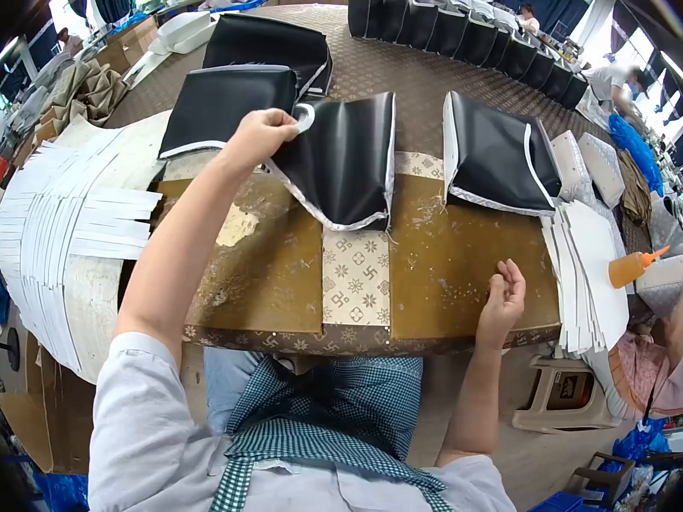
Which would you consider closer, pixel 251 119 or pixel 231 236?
pixel 251 119

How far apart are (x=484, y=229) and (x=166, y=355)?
0.558 meters

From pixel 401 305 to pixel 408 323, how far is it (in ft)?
0.098

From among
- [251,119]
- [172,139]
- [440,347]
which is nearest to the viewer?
[251,119]

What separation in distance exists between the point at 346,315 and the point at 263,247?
0.577 ft

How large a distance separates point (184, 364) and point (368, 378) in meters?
1.000

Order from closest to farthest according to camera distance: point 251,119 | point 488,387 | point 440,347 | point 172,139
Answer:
point 251,119 < point 488,387 < point 440,347 < point 172,139

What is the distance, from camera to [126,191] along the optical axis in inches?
15.83

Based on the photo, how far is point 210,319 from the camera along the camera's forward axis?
1.215ft

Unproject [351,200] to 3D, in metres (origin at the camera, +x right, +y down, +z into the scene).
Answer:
(0.014, -0.081, 0.374)

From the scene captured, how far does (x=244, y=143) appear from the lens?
10.39 inches

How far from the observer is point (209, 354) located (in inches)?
19.94

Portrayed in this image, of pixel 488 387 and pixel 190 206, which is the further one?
pixel 488 387

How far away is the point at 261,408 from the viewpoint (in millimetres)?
441

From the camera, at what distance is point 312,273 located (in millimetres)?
414

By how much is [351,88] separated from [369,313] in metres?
0.606

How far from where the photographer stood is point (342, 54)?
71.3cm

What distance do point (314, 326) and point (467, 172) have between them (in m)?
0.370

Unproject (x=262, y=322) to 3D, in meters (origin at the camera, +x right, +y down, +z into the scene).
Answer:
(-0.120, 0.101, 0.377)

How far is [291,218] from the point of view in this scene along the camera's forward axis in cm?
44.9

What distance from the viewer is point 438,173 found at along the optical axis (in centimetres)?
52.0

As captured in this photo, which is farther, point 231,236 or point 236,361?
point 236,361

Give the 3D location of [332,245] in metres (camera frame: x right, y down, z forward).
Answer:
(-0.016, -0.017, 0.440)
